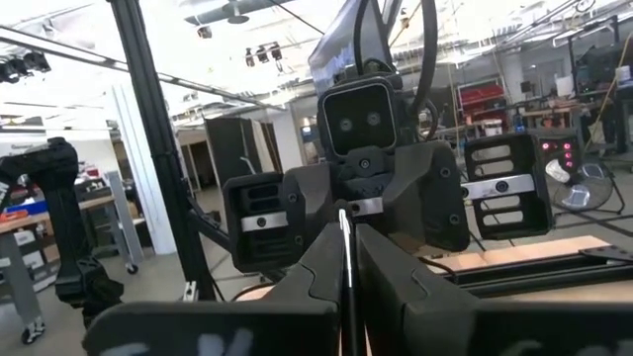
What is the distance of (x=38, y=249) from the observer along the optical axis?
3455mm

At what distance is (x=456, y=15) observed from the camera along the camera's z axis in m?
4.233

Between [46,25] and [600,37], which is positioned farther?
[600,37]

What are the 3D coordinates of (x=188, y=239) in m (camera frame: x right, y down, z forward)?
(-0.230, 0.109, 0.569)

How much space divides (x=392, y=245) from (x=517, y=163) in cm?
13.2

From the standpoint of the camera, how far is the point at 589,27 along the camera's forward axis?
149.09 inches

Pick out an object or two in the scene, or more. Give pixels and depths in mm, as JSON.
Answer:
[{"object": "slim makeup brush", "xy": [344, 259], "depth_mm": 80}]

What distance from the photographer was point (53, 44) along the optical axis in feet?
10.356

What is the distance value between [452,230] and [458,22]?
4935mm

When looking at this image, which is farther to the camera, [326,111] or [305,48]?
[305,48]

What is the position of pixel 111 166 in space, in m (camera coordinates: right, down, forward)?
(-2.856, -0.168, 4.401)

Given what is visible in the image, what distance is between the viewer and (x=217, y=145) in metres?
3.443

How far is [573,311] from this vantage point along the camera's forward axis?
0.035 metres

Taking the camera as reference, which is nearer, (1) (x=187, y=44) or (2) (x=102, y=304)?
(2) (x=102, y=304)

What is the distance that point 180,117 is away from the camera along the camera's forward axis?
4.582 m

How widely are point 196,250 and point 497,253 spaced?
0.584 m

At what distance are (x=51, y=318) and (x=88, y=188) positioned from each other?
59.73 inches

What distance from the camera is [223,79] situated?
4.569 meters
